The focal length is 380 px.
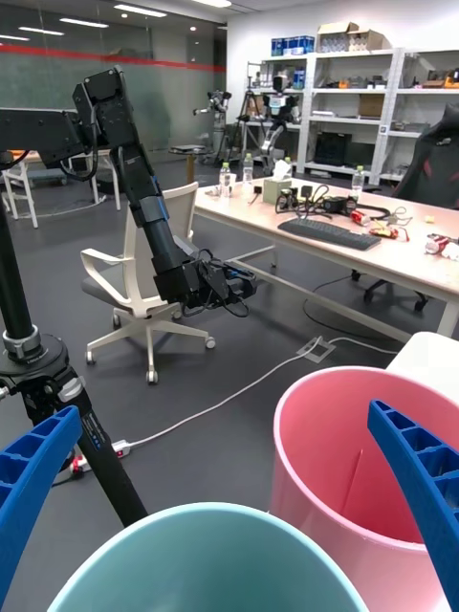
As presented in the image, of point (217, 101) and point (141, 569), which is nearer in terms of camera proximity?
point (141, 569)

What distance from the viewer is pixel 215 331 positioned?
2357 millimetres

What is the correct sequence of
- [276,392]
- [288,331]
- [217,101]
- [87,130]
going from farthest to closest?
1. [217,101]
2. [288,331]
3. [276,392]
4. [87,130]

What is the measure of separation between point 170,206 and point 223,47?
24.628ft

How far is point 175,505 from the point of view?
1336 millimetres

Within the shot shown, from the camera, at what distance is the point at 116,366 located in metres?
2.039

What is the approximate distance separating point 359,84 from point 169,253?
7084 millimetres

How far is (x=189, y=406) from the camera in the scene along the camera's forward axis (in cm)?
177.1

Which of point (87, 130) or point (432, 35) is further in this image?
point (432, 35)

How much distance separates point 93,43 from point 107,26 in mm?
391

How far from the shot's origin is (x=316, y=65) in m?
6.329

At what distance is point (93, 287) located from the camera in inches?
73.54

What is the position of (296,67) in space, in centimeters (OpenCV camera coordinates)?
(122.7, -427.8, 661.8)

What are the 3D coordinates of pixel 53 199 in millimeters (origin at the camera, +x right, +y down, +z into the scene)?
(-2427, -1506, 5179)

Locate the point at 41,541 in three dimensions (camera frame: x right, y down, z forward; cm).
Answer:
(-60.8, 76.4, 121.3)

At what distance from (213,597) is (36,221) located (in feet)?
15.268

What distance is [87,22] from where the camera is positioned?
5871 mm

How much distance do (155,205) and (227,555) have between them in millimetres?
346

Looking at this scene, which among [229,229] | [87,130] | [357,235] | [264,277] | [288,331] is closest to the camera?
[87,130]

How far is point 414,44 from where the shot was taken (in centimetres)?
561.6

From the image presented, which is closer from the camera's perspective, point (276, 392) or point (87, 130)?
point (87, 130)

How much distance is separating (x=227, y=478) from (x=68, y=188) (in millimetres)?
5531

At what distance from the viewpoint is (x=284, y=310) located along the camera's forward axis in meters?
2.601
